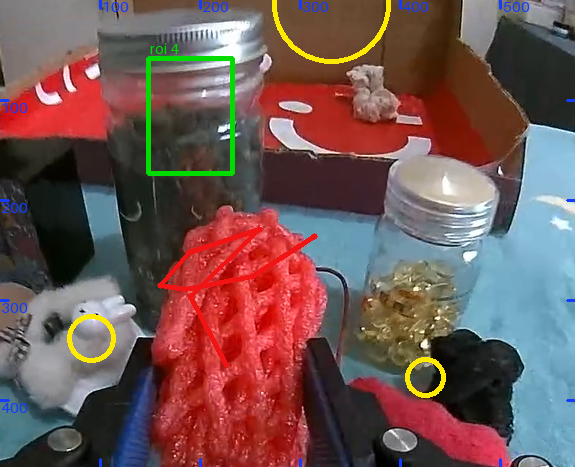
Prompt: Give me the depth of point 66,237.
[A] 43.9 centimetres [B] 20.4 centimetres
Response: [B] 20.4 centimetres

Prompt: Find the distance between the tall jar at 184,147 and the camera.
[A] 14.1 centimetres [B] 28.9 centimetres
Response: [A] 14.1 centimetres

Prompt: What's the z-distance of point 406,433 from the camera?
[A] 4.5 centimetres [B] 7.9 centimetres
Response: [B] 7.9 centimetres

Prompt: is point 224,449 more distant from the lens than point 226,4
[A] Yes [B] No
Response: [B] No

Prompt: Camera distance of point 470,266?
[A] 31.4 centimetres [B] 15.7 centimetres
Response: [B] 15.7 centimetres

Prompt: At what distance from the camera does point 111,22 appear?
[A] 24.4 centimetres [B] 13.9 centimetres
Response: [B] 13.9 centimetres

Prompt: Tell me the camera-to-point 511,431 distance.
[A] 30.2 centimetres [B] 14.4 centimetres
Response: [B] 14.4 centimetres

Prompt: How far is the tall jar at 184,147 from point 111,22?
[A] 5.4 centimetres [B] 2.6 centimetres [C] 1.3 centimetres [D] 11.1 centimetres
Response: [A] 5.4 centimetres

